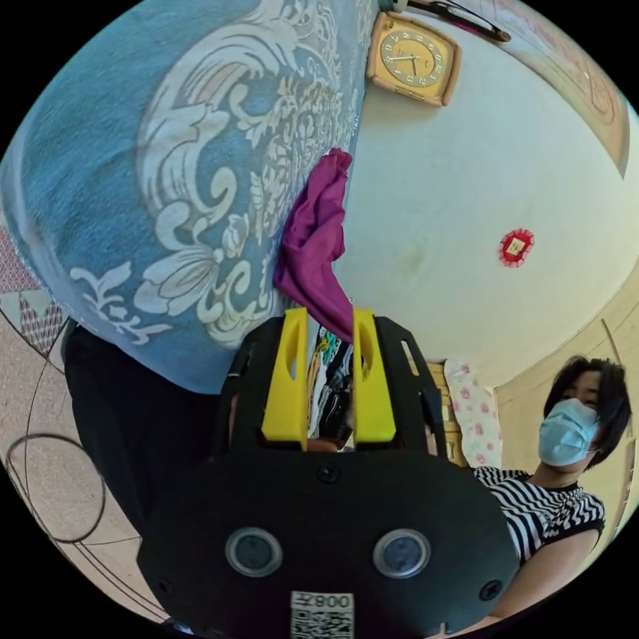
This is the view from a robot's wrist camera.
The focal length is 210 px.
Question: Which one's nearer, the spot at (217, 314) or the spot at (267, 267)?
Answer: The spot at (217, 314), by the look of it.

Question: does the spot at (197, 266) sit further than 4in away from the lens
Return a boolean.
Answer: false

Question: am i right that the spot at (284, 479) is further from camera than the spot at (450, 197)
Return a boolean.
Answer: false

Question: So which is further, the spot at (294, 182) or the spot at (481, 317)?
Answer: The spot at (481, 317), by depth.

